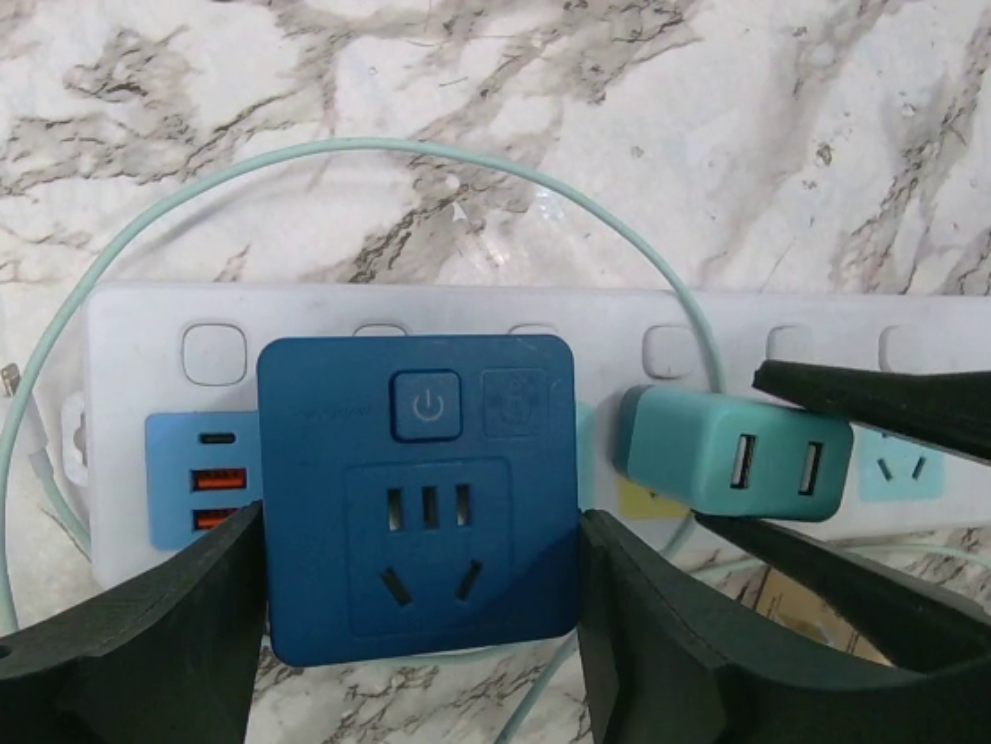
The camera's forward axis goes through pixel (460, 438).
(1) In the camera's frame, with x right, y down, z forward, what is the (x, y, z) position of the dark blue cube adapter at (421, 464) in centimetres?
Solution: (-0.7, 0.5, 12.7)
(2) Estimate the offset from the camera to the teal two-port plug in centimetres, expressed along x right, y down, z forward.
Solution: (5.8, 0.4, 15.4)
